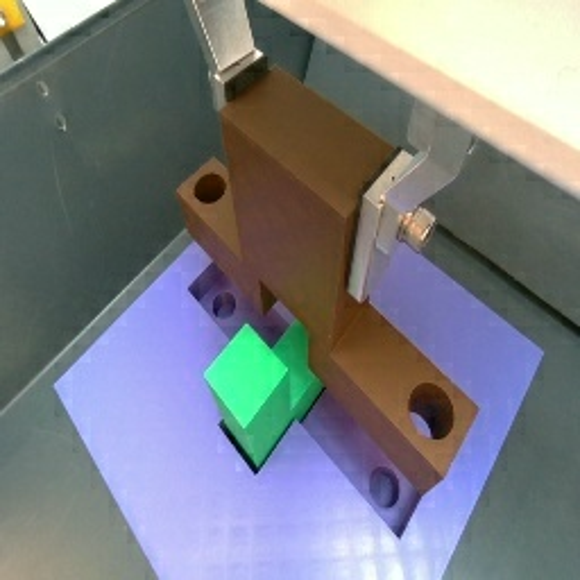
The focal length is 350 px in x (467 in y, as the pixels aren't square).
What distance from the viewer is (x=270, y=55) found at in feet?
1.179

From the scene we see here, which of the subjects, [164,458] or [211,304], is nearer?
[164,458]

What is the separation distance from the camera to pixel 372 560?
0.184 meters

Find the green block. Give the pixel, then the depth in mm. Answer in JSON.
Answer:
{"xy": [263, 386], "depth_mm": 169}

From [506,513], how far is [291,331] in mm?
173

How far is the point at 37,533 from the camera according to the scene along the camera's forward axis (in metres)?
0.245

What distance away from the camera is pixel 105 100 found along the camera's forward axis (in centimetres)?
27.3

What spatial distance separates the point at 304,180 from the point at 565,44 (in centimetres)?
7.0

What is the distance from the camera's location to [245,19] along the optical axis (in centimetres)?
13.5

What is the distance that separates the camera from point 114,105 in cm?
27.8

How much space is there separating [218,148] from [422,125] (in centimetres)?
28.9

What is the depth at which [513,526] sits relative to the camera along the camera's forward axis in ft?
0.765

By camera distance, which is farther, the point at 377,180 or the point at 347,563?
the point at 347,563

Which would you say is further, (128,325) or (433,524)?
(128,325)

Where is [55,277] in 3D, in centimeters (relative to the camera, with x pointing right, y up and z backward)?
(-18.5, 0.7, -28.4)

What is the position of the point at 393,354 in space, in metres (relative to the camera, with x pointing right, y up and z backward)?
(0.052, -0.023, -0.167)

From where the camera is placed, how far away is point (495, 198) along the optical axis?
30.5 centimetres

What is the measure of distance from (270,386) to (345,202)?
0.085m
